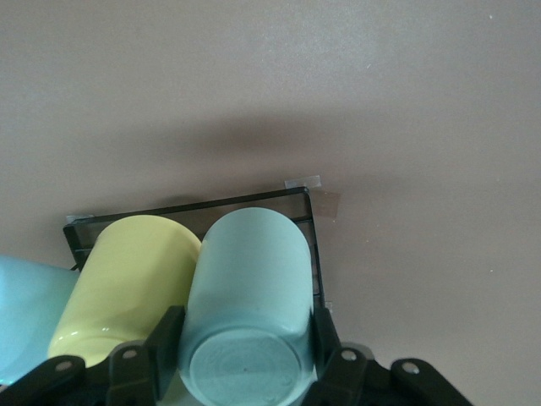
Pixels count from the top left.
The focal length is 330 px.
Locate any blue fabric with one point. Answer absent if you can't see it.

absent

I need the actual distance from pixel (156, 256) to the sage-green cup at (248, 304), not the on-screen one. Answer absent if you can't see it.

7.4 centimeters

